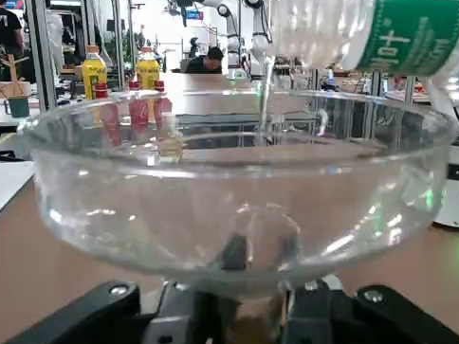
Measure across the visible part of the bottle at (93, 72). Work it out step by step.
Physical span ~ 5.8 cm
Edge pixels: (82, 72), (105, 72)
Span in the image = 105 - 82 = 23 px
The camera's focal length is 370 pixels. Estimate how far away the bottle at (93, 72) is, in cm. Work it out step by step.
Depth = focal length * physical span / span in the image = 370 * 5.8 / 23 = 93.3 cm
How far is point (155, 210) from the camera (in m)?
0.086
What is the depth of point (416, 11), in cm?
17.1
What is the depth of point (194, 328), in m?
0.082
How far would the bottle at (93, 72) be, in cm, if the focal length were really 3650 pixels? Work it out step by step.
Depth = focal length * physical span / span in the image = 3650 * 5.8 / 23 = 920.4 cm
